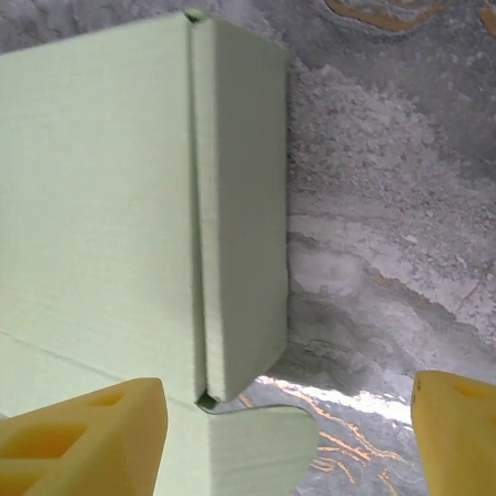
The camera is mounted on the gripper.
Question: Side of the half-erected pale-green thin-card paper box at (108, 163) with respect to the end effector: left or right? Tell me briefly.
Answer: That's left.

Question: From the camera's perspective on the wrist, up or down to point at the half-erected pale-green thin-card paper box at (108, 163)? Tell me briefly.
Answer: That's a move up.

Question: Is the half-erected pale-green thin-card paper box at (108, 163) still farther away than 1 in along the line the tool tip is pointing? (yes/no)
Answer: Yes

